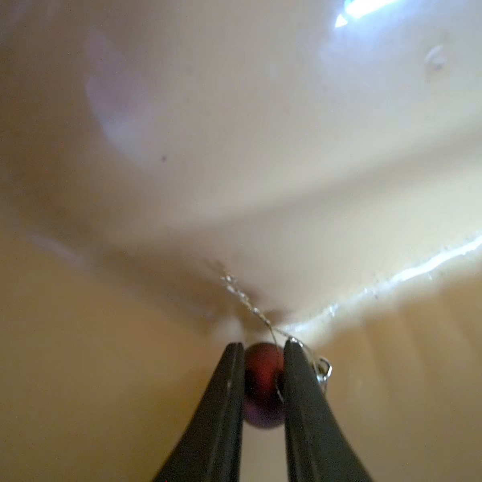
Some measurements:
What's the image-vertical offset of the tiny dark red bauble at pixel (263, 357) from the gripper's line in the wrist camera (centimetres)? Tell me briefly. Looks like 1.8 cm up.
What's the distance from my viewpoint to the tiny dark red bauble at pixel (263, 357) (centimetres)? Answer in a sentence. Its depth is about 8.4 cm.
